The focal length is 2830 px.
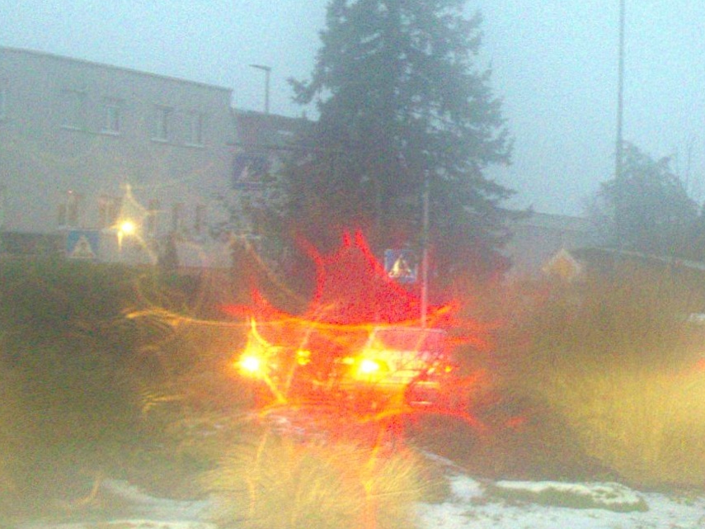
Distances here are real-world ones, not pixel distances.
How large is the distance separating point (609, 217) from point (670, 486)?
112 feet

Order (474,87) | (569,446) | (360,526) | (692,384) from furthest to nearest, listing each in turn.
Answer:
(474,87)
(692,384)
(569,446)
(360,526)

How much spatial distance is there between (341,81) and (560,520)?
64.8 m

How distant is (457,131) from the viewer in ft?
261

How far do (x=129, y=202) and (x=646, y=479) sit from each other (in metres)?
46.6

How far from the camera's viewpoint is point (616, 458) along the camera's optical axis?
59.6 ft

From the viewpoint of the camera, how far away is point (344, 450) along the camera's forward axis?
13.6 metres

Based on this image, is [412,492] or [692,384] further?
[692,384]

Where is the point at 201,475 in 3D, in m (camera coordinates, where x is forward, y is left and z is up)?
(14.45, 0.77, -1.07)

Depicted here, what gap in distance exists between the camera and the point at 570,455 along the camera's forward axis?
16.2 m

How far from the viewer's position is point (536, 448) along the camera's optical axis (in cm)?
1611

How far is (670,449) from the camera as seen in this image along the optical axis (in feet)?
58.6

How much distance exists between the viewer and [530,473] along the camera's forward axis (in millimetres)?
16117

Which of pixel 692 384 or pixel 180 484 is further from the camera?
pixel 692 384

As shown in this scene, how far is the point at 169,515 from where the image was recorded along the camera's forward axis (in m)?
13.5

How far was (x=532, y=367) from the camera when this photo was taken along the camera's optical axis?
60.7 feet

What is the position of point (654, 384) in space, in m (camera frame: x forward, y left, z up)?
(17.97, -1.93, -0.76)

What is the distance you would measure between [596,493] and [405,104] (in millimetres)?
61933

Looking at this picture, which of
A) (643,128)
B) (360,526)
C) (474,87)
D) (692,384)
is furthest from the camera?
(474,87)

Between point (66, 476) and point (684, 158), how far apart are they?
127ft

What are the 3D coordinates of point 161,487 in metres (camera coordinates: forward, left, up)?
(14.41, 0.97, -1.12)

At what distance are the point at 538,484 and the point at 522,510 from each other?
25.8 inches

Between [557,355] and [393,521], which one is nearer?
[393,521]
